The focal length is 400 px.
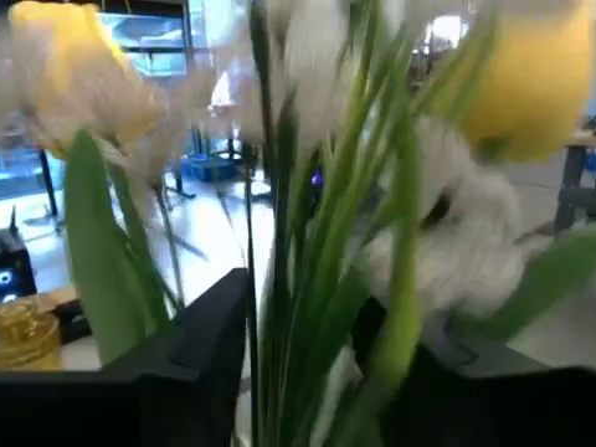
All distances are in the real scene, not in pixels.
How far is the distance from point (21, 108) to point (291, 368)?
0.099 metres

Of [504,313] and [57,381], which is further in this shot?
[504,313]

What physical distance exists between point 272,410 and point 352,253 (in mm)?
46

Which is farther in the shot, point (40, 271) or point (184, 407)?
point (40, 271)

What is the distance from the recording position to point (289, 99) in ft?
0.297

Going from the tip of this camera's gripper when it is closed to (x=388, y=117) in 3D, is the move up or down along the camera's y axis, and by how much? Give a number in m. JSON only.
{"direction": "up", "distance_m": 0.040}

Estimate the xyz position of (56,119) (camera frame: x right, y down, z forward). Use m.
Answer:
(-0.067, -0.029, 0.105)

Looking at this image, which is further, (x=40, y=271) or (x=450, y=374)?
(x=40, y=271)

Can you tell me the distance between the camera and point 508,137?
0.104 meters

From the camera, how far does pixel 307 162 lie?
92 mm

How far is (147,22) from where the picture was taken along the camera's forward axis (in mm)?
4609

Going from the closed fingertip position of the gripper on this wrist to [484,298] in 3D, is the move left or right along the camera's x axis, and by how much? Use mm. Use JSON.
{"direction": "right", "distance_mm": 41}

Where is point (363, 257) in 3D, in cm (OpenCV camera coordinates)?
(1.4, 0.8, 9.0)

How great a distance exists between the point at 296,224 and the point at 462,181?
1.55 inches

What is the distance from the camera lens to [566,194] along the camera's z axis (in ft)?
7.565

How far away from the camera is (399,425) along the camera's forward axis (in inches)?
3.13

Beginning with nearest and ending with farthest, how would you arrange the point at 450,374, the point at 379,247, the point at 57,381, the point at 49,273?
the point at 57,381
the point at 450,374
the point at 379,247
the point at 49,273

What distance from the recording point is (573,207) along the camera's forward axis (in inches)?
91.02

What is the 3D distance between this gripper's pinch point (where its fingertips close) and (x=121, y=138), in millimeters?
67

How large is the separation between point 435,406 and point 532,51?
0.277 ft

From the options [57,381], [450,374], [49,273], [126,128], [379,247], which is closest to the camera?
[57,381]

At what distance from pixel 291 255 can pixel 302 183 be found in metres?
0.017

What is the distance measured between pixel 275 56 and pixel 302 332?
64 mm

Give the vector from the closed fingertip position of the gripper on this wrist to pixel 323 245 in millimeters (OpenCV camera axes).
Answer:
(3, -12, -18)

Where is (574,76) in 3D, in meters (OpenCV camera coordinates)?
(0.066, -0.035, 0.100)

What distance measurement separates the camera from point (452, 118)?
3.76 inches

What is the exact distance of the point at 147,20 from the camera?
460.7cm
